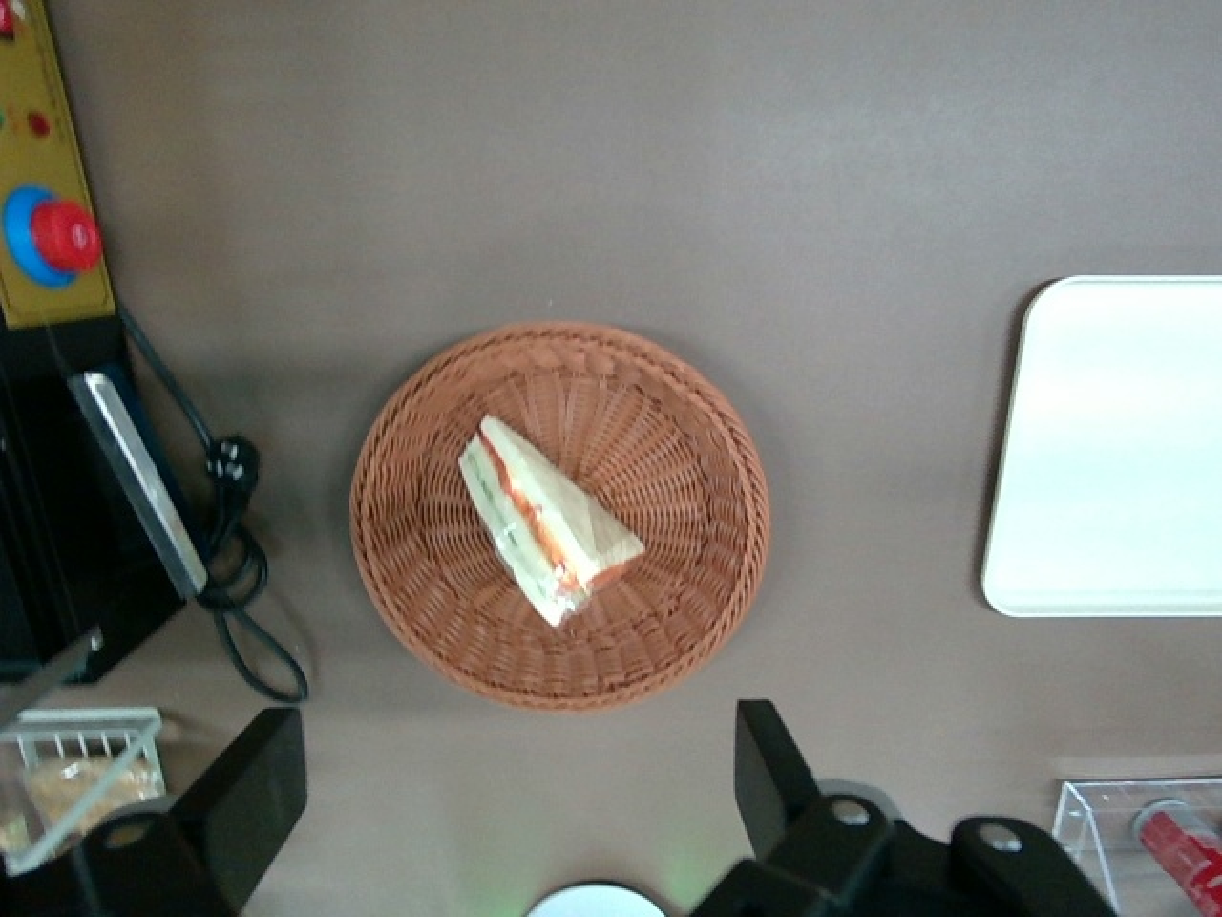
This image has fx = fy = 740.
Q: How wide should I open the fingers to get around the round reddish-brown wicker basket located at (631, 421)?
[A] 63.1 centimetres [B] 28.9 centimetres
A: [B]
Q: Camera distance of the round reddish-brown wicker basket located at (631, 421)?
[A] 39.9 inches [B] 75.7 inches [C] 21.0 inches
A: [C]
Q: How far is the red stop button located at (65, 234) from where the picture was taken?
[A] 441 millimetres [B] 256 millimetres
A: [A]
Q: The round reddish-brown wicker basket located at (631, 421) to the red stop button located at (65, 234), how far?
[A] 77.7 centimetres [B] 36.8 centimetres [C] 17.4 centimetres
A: [B]
